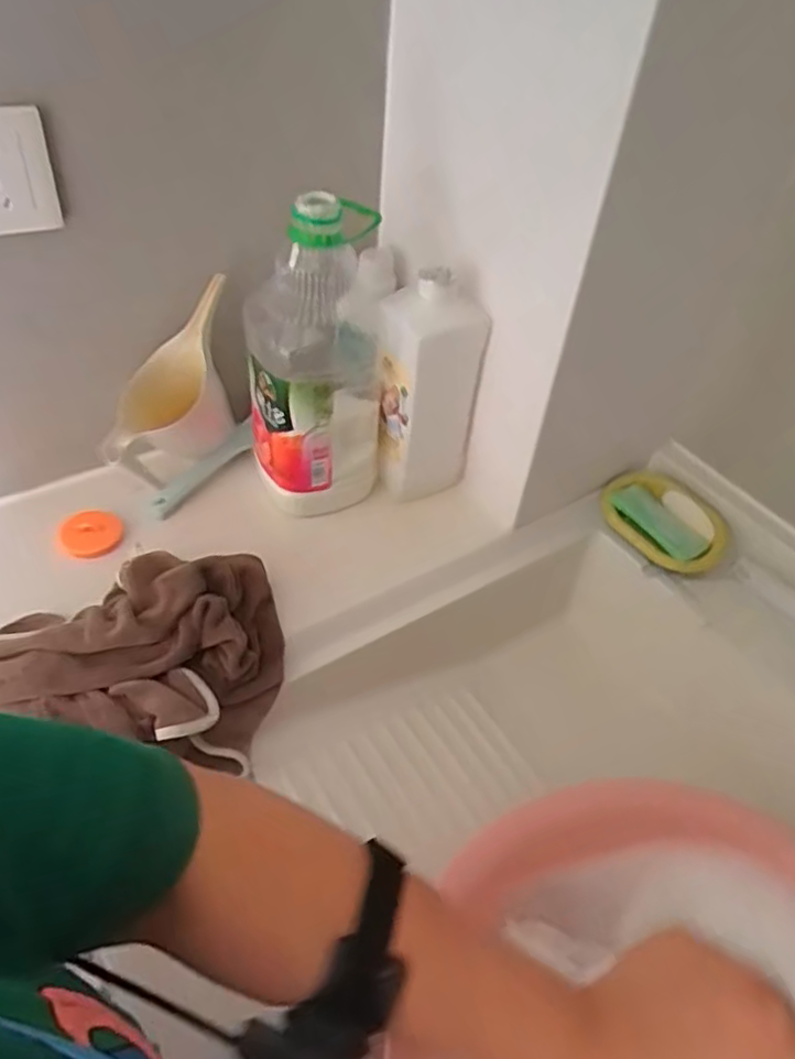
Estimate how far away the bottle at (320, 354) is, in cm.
64.3
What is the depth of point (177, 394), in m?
0.626
